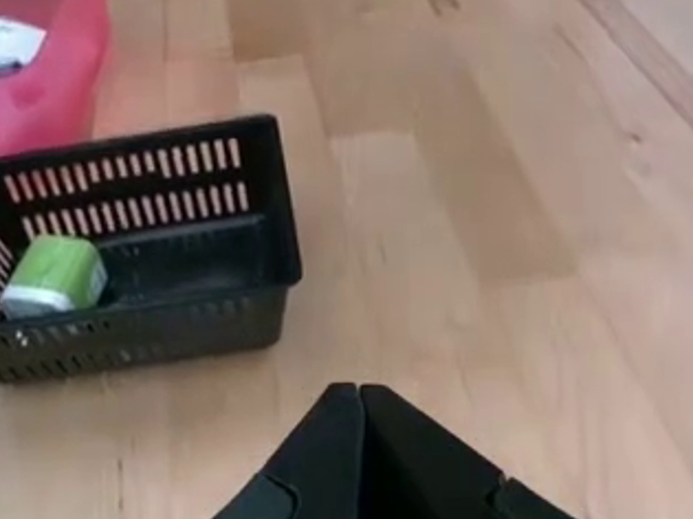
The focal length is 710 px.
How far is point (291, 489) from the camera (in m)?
0.071
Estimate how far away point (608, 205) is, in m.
0.342
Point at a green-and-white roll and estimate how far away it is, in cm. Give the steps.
Pixel: (51, 275)
Edge pixels: (10, 281), (104, 266)
Span in the image = sqrt((104 - 10)**2 + (281 - 266)**2) = 95 px
Physical span ~ 4.1 cm
Distance from the camera = focal length * physical span / span in the image = 710 * 4.1 / 95 = 30.6 cm
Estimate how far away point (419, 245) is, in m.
0.340
